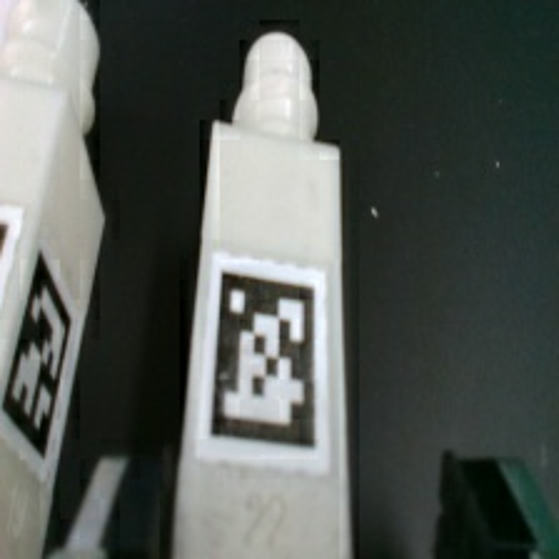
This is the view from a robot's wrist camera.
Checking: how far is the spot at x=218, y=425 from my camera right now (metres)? Depth: 0.073m.
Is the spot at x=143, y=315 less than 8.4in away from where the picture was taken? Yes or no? Yes.
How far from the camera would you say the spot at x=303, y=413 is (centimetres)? About 7.5cm from the camera.
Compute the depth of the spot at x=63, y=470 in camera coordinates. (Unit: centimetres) 9.5cm, roughly.
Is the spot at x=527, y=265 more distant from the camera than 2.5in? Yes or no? Yes.
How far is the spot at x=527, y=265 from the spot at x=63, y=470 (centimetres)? ~14.0cm
